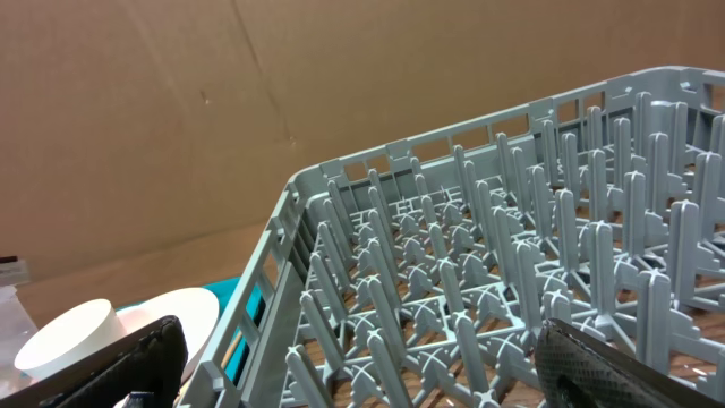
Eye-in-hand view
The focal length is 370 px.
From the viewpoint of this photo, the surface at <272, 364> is 30 cm away.
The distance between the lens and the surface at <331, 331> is 29 cm.
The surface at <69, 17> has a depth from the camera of 52 cm.
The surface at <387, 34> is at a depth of 52 cm.
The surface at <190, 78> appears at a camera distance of 56 cm.
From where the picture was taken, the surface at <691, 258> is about 26 cm away.
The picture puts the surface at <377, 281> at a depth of 27 cm.
